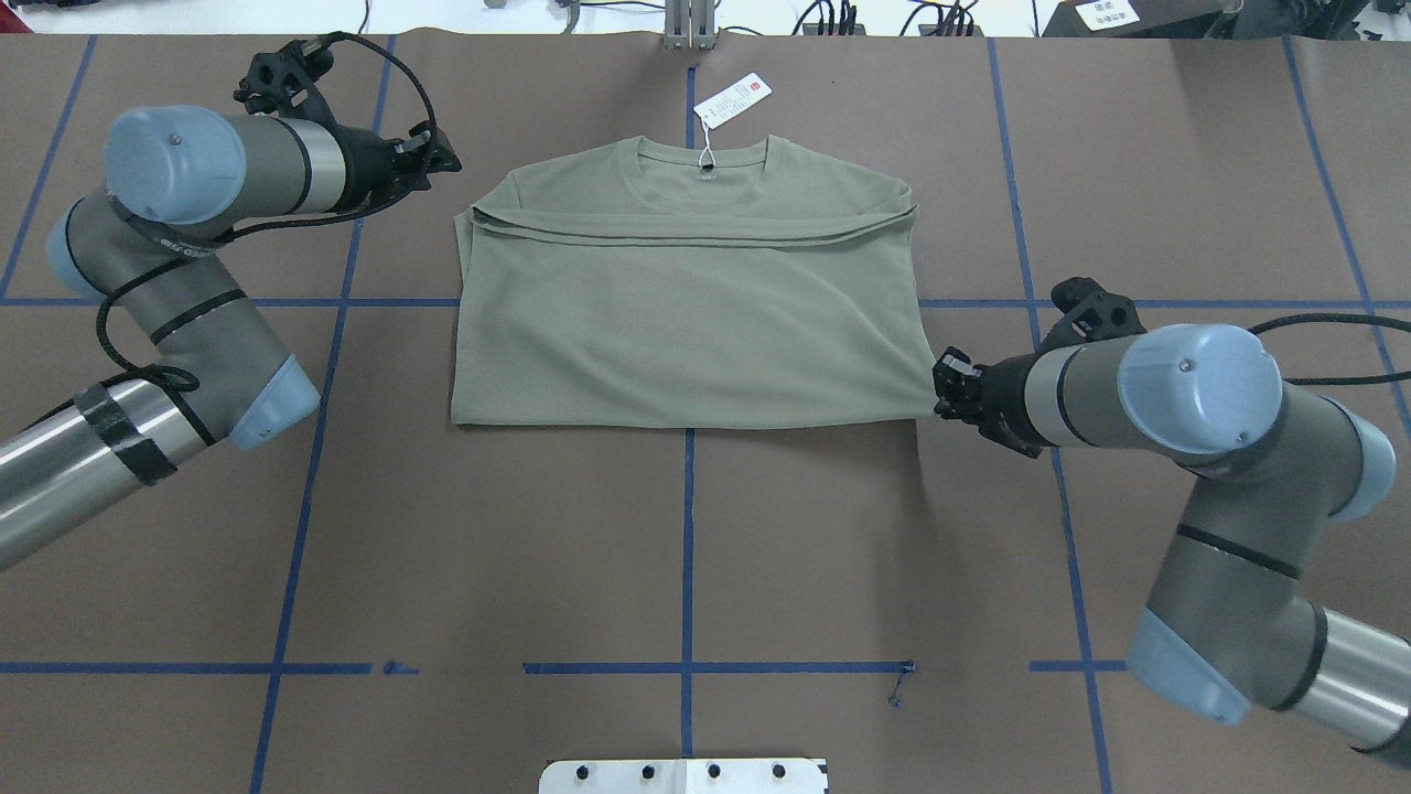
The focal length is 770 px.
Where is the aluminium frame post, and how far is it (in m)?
(689, 24), 0.992 m
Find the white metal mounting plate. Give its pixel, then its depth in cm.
(747, 775), 70.9 cm
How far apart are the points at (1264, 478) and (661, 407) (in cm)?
53.3
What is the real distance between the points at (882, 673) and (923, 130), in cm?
66.2
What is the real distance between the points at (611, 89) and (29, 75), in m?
0.756
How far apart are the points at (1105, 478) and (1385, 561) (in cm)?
29.0
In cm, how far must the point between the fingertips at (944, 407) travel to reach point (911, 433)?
7.9
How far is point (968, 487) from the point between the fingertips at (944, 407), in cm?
10.7
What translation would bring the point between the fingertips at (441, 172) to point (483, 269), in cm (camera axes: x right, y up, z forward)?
2.5, -9.2, 6.6
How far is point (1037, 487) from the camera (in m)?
0.823
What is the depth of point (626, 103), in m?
1.000
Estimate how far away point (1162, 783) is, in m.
0.726
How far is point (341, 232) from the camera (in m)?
0.930
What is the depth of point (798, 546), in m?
0.799
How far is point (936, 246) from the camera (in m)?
0.931
